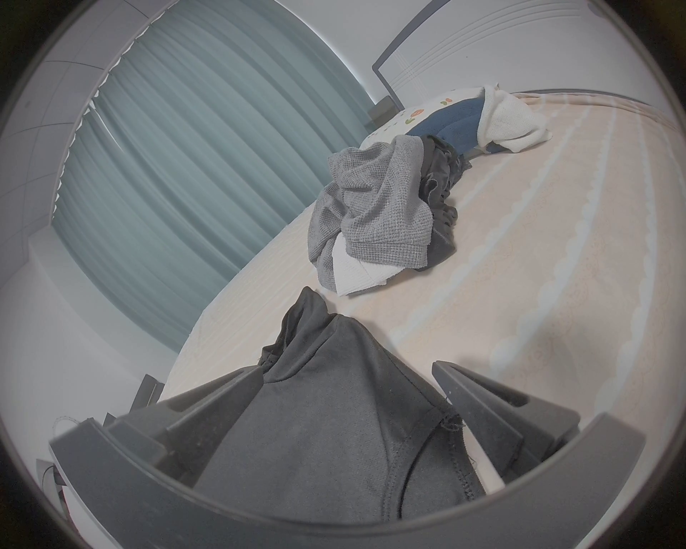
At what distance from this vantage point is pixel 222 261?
1.41 meters

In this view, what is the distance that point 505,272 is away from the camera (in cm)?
12.7

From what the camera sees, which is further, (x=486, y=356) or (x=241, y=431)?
(x=241, y=431)

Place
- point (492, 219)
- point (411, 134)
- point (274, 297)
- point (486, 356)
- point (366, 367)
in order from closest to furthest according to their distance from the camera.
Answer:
1. point (486, 356)
2. point (366, 367)
3. point (492, 219)
4. point (411, 134)
5. point (274, 297)

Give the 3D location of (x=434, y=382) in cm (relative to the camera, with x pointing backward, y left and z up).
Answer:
(-11.3, -6.6, -7.7)

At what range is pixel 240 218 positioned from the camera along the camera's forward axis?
1288 mm

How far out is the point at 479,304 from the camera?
5.05 inches

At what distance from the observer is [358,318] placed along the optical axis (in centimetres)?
20.6

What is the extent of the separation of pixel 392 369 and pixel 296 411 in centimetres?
11.2

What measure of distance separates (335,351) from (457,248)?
0.17 m

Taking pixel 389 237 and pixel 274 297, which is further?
pixel 274 297

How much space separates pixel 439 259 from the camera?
18.2 centimetres

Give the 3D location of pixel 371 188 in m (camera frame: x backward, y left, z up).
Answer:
(-0.188, -0.032, 0.093)

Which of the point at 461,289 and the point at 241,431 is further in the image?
the point at 241,431

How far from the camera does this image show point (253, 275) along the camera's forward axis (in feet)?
2.50

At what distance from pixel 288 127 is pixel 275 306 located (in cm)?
130.7

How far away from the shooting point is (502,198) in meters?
0.17

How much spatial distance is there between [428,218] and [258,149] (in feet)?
4.60

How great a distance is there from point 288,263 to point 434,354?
18.36 inches

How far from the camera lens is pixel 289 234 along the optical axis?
827mm

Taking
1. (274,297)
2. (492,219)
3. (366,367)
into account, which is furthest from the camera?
(274,297)

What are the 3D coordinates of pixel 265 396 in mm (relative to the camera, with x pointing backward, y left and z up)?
(-196, 96, -151)

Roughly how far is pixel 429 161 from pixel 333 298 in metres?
0.24
